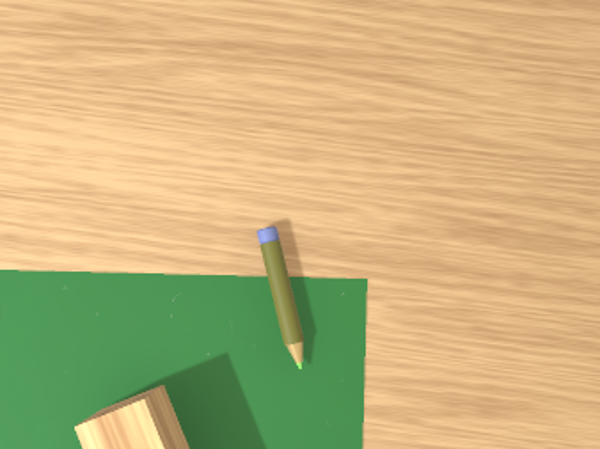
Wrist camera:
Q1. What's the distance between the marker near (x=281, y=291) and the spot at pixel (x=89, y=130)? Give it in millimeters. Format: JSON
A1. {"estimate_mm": 160}

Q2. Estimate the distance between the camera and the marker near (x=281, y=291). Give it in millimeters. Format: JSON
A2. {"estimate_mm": 415}

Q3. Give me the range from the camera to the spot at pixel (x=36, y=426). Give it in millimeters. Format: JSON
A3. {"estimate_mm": 423}

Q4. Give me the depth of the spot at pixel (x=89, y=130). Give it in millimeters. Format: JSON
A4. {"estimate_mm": 438}

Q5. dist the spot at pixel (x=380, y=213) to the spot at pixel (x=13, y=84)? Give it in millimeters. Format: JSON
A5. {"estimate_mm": 247}

